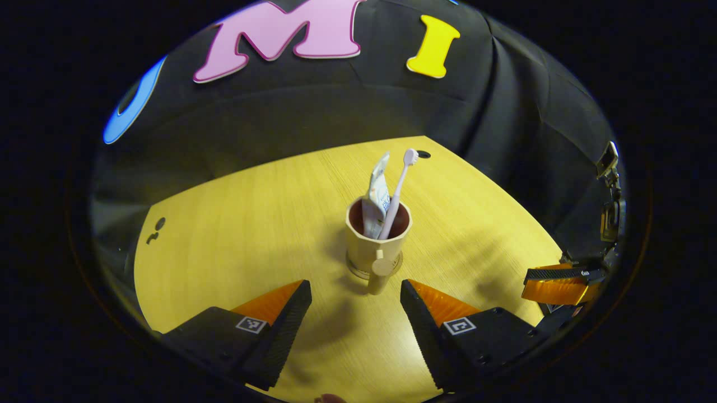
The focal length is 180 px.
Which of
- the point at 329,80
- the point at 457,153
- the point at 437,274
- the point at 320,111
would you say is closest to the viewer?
the point at 437,274

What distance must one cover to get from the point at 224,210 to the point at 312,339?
0.35 m

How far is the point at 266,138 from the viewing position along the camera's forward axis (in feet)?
1.28

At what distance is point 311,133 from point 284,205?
0.24m

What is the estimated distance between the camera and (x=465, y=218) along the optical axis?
0.34 metres

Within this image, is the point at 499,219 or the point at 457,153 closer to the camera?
the point at 499,219

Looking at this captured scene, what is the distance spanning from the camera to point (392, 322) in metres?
0.19

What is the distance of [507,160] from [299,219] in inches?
32.39

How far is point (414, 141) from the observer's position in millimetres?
587

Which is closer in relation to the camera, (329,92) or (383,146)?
(329,92)

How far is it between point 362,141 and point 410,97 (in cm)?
22.8

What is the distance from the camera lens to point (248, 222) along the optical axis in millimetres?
316

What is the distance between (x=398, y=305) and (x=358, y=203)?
172 millimetres

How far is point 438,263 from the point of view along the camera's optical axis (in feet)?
0.85

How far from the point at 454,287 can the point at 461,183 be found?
31.7 cm

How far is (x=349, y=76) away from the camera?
315mm

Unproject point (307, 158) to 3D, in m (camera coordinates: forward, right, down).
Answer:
(0.484, -0.143, -0.156)

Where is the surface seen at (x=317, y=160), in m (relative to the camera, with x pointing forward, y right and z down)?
(0.475, -0.111, -0.144)

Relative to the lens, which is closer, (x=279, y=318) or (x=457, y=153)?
(x=279, y=318)

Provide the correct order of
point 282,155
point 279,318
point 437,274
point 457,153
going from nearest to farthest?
1. point 279,318
2. point 437,274
3. point 282,155
4. point 457,153

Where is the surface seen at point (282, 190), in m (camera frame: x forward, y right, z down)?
(0.387, -0.173, -0.044)

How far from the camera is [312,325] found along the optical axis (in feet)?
0.62

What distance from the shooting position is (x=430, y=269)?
0.25 m
